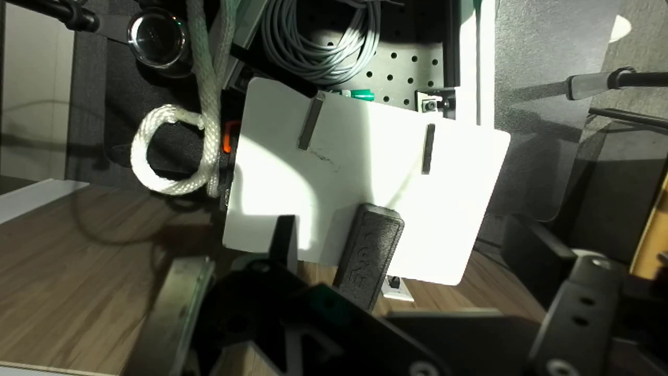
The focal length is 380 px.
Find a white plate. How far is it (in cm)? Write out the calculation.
Location: (449, 220)
Endpoints: (236, 161), (485, 210)
Size in pixels = √((485 − 236)² + (210 − 161)²) = 254 px
Physical size ≈ 30.2 cm
Depth = focal length × physical size ÷ size in pixels = 380 × 30.2 ÷ 254 = 45.2 cm
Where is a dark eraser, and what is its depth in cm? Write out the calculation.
Location: (367, 256)
Endpoints: (344, 248), (389, 263)
Size in pixels = √((389 − 344)² + (263 − 248)²) = 47 px
Physical size ≈ 5.5 cm
Depth = focal length × physical size ÷ size in pixels = 380 × 5.5 ÷ 47 = 44.5 cm
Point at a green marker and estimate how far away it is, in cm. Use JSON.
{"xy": [361, 94], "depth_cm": 44.9}
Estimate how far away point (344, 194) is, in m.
0.446
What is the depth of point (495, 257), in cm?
151.0
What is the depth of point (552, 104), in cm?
51.1
